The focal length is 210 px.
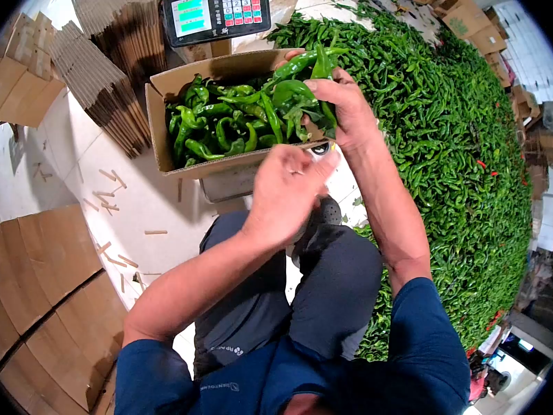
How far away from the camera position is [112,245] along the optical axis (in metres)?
0.63

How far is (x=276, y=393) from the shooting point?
0.17 meters

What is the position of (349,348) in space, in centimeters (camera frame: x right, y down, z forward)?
(13.7, 26.0, 31.0)

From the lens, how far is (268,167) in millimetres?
230

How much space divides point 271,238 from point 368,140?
17.8 centimetres

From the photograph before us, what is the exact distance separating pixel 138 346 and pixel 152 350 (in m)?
0.02

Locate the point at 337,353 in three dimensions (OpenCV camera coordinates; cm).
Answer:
(11.5, 27.2, 31.4)

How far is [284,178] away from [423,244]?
251 mm

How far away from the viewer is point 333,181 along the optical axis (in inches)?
29.75

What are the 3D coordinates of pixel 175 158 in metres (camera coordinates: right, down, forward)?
(-0.189, -0.094, 0.360)

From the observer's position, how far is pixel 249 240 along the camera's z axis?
21.5 cm

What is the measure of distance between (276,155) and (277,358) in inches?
10.89

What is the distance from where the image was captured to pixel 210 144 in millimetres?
392

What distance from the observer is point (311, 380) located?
18.2 centimetres

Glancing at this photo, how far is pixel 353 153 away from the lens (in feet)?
0.89

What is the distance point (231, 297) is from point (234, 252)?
0.12 metres

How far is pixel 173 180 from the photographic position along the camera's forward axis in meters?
0.65
